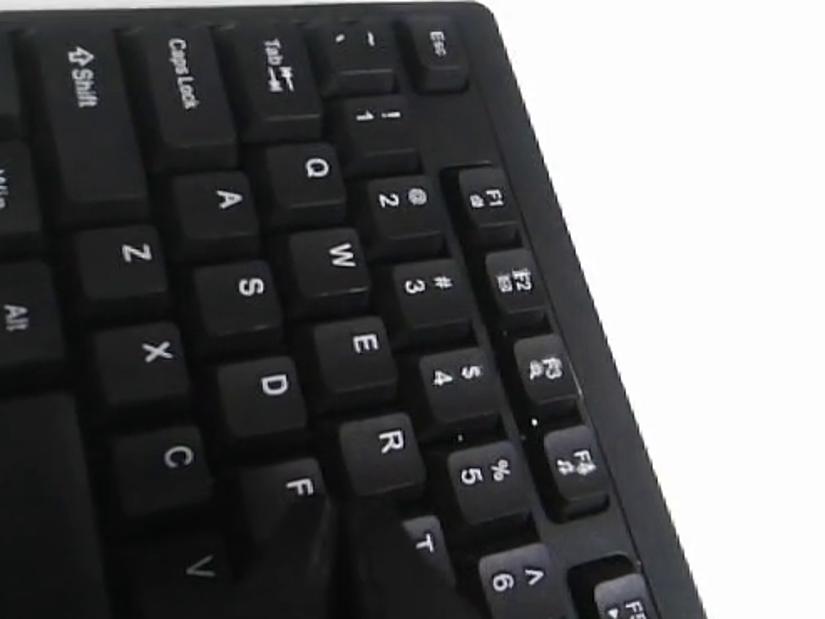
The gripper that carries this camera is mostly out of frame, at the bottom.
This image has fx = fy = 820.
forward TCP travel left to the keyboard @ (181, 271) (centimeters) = 5
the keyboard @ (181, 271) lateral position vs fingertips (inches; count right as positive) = -1
